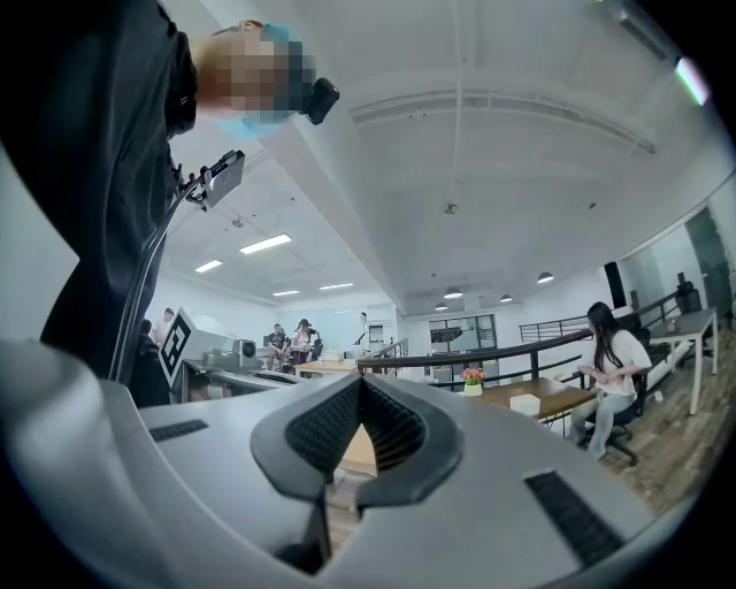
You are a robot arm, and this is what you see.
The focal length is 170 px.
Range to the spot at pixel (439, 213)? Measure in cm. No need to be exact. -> 337 cm.
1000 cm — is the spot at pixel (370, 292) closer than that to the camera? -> Yes.
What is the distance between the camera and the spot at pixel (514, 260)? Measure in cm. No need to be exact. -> 522 cm.
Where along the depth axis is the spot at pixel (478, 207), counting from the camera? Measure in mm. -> 3114 mm.
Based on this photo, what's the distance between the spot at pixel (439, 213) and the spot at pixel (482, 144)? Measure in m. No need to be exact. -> 1.64 m.
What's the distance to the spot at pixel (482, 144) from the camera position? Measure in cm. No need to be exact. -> 182 cm.
